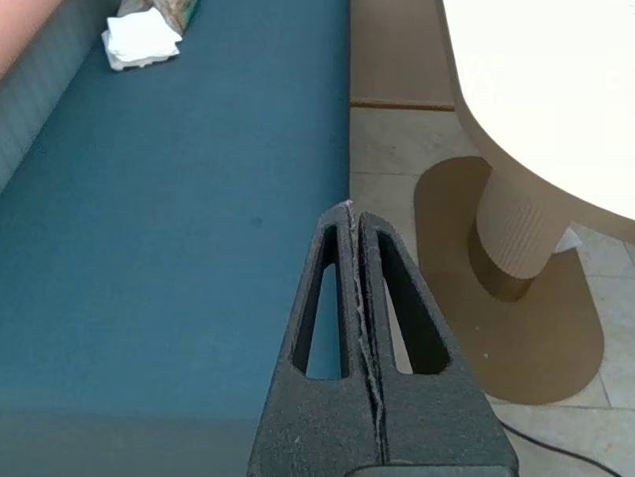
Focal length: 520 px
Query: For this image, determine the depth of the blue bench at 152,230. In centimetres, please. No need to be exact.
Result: Somewhere near 71 cm.
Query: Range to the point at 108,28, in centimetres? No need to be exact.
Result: 99 cm, roughly.
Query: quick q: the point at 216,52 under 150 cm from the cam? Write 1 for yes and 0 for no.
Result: 1
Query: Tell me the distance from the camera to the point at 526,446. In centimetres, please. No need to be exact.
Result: 97 cm.
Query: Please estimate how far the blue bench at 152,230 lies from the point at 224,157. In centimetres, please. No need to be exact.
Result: Estimated: 17 cm.
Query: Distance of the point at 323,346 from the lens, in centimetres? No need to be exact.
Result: Estimated at 63 cm.
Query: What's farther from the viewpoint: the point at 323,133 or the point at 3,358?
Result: The point at 323,133.
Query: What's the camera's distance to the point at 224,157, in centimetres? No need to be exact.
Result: Its depth is about 81 cm.
